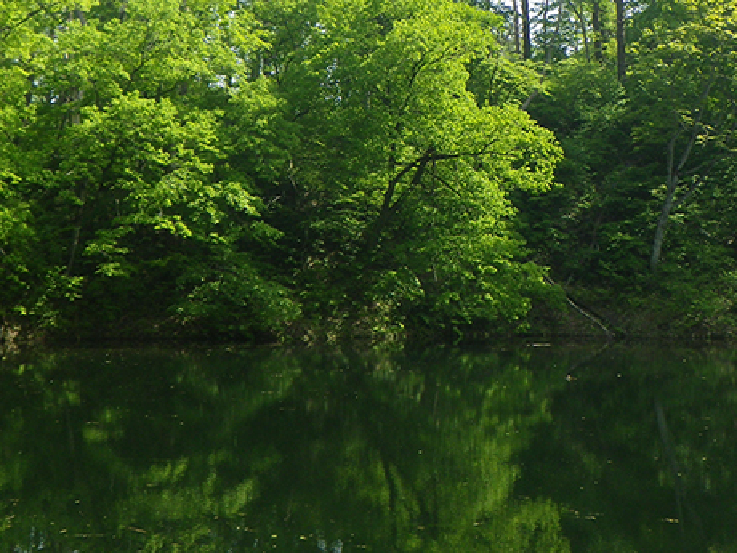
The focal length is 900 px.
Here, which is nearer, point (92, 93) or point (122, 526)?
point (122, 526)

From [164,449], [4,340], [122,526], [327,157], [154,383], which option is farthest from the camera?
[327,157]

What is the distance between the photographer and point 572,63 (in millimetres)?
35197

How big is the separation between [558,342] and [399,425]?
1482cm

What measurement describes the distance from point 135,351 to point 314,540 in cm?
1562

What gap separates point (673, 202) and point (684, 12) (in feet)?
20.6

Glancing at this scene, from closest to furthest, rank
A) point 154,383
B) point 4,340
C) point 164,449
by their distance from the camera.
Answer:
point 164,449 → point 154,383 → point 4,340

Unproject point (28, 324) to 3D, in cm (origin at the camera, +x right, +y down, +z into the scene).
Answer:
(-885, 126, 2299)

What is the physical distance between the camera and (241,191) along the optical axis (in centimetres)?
2384

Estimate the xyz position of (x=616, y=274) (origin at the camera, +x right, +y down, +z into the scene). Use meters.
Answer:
(7.76, -0.06, 29.12)

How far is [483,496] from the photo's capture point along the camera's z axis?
346 inches

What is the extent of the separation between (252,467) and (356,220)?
18.3 meters

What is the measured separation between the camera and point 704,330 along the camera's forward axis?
27376 mm

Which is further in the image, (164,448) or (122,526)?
(164,448)

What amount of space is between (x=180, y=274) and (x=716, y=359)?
14.0 meters

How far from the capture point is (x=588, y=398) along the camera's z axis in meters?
15.3

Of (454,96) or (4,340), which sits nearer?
(4,340)

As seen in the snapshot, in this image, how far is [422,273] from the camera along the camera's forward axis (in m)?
27.0

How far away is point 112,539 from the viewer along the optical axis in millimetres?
7112

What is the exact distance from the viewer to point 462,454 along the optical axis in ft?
35.4

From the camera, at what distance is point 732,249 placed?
1174 inches

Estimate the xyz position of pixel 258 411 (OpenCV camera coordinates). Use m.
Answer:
(-1.65, 2.01, 13.52)

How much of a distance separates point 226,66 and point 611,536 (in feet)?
65.9
